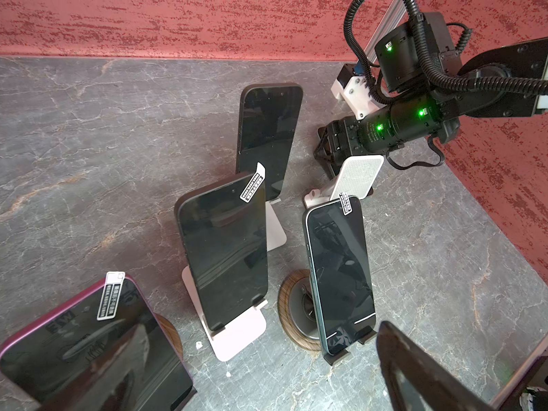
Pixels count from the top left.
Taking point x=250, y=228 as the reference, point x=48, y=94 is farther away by 14.9 cm.
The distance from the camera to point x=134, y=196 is 31.2 cm.
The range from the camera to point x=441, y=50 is 25.9 cm.
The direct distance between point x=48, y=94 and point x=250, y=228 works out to 40.9 cm.
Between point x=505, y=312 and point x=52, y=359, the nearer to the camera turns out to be point x=52, y=359.
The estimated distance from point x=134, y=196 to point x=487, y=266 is 62.3 cm.
